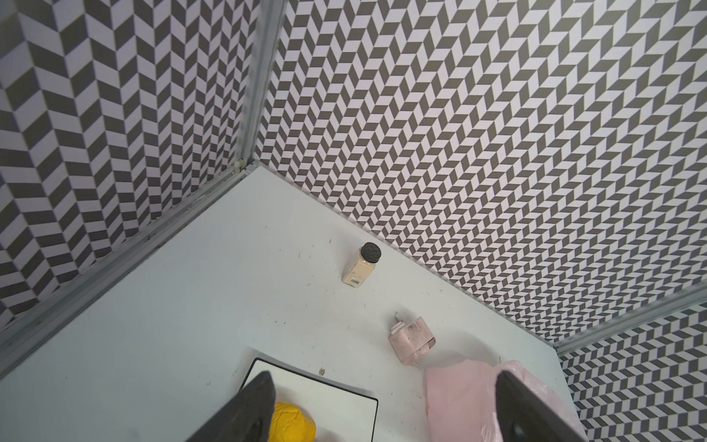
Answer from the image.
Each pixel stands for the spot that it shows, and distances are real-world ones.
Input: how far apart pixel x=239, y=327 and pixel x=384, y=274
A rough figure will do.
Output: 35 centimetres.
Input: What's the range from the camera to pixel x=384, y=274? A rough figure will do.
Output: 64 centimetres.
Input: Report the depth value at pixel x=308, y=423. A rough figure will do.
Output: 32 centimetres.
